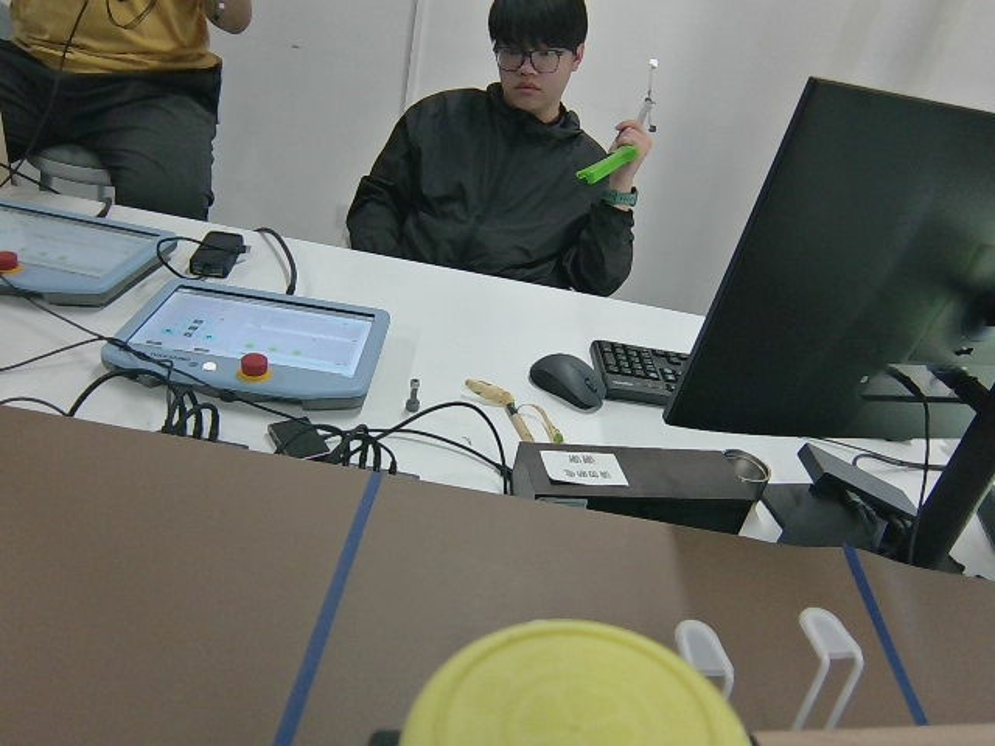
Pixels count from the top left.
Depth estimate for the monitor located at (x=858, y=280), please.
0.600 metres.
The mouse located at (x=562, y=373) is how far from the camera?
0.935 metres.
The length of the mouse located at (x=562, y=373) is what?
0.098 metres.
